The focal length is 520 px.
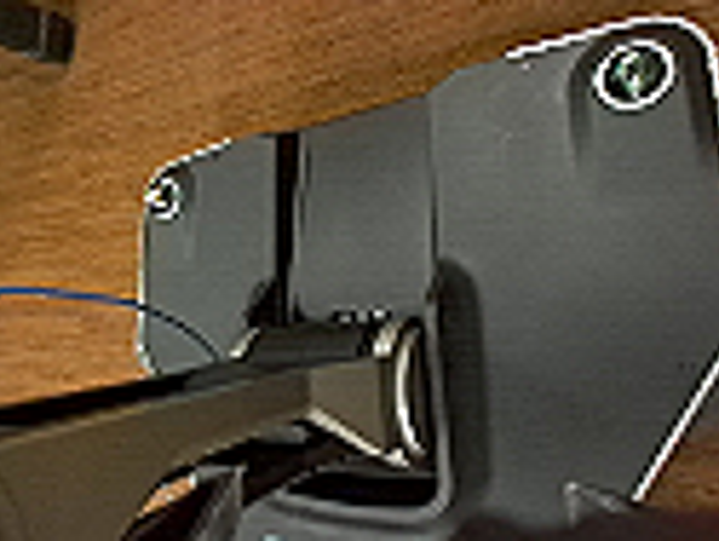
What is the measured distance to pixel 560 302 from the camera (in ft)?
1.43

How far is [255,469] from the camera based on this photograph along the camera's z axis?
12.84 inches

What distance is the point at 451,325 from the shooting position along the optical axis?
1.521 ft

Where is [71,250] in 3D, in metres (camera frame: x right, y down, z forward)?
(-0.567, -0.040, 0.995)

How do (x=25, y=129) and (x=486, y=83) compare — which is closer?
(x=486, y=83)

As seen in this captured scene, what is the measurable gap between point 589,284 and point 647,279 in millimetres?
40

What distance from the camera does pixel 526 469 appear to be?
425 mm

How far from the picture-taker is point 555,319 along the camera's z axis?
43.4 centimetres

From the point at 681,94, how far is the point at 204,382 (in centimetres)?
41.1

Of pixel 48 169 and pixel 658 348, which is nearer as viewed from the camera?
pixel 658 348

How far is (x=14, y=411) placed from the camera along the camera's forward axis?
223 mm

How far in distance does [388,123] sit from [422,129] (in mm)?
47

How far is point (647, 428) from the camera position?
394 mm

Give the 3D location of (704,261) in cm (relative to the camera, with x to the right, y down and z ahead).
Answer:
(25.3, -0.6, 39.4)

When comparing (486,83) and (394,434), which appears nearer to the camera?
(394,434)

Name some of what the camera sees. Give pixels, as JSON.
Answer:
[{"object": "like blue cable", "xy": [8, 290]}]

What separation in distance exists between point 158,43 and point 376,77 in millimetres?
474

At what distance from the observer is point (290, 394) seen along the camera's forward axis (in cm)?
30.7
